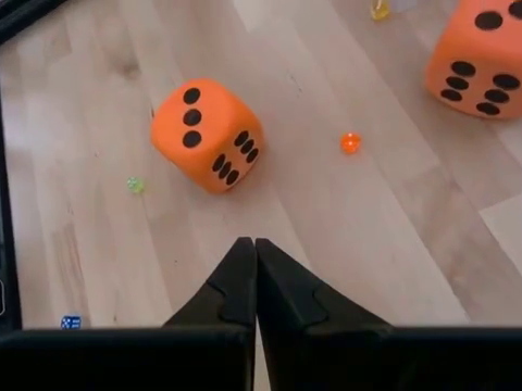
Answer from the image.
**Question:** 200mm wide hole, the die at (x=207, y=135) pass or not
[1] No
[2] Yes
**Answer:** 2

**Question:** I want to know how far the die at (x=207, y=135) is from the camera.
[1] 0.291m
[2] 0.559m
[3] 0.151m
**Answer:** 1

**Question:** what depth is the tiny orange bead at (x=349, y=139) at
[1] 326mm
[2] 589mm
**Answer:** 1

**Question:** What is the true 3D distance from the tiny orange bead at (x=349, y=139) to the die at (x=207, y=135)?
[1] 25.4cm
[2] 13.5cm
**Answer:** 2

